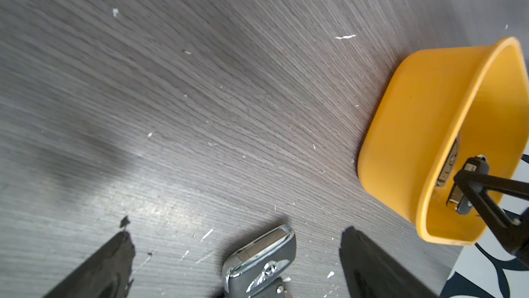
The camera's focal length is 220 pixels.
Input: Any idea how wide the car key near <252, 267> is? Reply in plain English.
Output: The span of the car key near <252, 267> from edge to edge is 0.034 m.
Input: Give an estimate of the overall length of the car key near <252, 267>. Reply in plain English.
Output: The estimated length of the car key near <252, 267> is 0.064 m.
